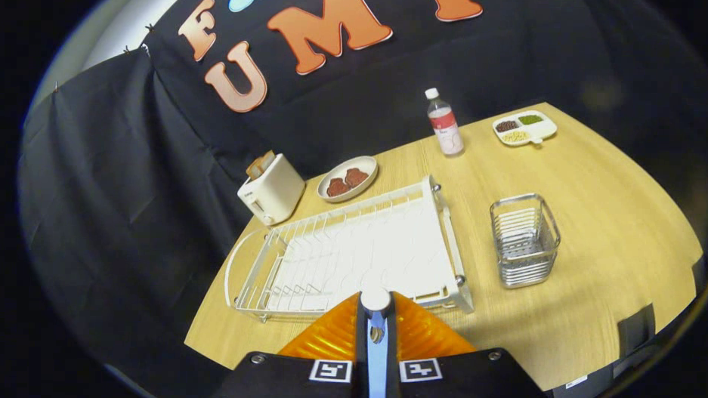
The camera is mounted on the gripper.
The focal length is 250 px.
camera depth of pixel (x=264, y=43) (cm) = 63.5
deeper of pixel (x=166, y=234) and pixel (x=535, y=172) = pixel (x=166, y=234)
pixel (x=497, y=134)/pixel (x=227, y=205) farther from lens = pixel (x=227, y=205)
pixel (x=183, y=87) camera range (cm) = 82.6
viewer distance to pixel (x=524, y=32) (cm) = 40.7
